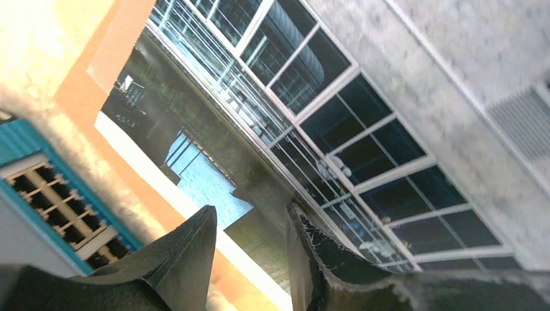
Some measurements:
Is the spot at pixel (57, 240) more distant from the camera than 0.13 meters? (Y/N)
Y
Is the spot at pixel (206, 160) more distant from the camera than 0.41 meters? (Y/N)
N
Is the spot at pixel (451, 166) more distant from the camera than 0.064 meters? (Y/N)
Y
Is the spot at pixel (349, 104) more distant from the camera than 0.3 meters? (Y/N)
N
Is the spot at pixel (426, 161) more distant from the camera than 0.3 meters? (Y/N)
N
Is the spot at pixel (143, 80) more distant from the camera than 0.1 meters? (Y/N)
Y
